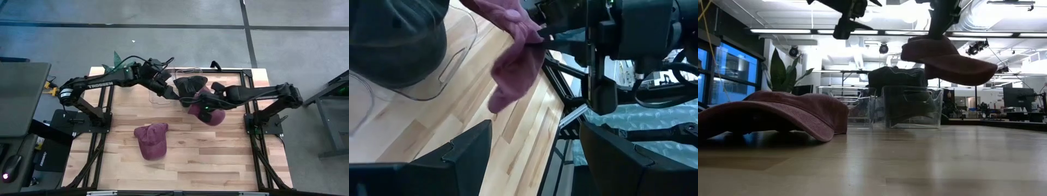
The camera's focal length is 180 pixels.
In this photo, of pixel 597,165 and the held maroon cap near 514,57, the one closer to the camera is pixel 597,165.
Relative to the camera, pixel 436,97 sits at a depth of 331 mm.
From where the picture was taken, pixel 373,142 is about 252 mm away.
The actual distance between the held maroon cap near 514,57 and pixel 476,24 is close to 278 mm.
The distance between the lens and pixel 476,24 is 430 mm.
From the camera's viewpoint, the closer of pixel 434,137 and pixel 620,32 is pixel 620,32.
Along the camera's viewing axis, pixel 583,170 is 2350 mm out.
